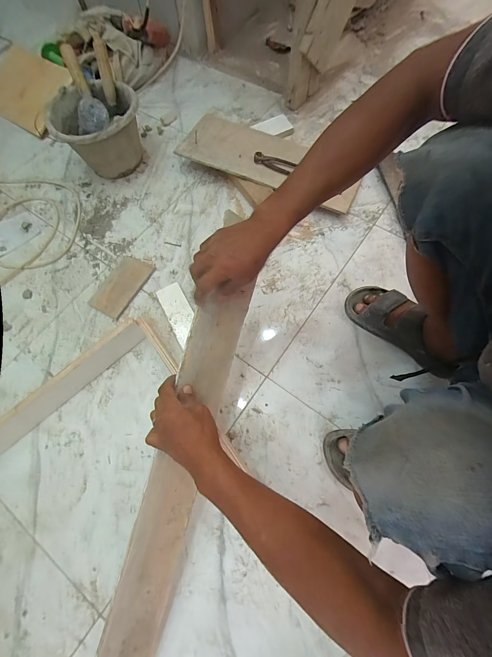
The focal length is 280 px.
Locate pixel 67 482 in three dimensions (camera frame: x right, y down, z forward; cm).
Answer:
(-34.8, 30.1, 54.4)

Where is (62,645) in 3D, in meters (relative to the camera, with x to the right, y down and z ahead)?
(-0.304, 0.523, 0.461)

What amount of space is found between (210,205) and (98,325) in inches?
17.15

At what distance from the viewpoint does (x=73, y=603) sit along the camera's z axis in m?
0.476

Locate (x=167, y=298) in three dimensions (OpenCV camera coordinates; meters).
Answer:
(-0.184, -0.071, 0.656)

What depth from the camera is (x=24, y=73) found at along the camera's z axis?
1.006 metres

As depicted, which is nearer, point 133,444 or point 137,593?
point 137,593

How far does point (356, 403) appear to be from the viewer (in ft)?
1.902

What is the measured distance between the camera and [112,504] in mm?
533

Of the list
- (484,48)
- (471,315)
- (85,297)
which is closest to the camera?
(484,48)

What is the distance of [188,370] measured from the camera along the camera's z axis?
0.412 meters

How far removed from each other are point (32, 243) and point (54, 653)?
0.854 m

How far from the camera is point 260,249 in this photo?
1.213 ft

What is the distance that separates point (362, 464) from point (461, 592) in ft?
0.343

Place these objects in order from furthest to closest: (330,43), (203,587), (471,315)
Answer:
(330,43), (203,587), (471,315)

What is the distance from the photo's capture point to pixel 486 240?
11.69 inches

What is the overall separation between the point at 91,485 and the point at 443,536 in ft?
1.925

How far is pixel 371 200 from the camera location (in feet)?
2.476

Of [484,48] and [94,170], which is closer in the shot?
[484,48]

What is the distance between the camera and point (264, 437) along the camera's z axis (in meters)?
0.563

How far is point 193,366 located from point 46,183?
0.816m

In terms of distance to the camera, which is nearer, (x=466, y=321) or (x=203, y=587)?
(x=466, y=321)

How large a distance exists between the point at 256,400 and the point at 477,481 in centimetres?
43.7
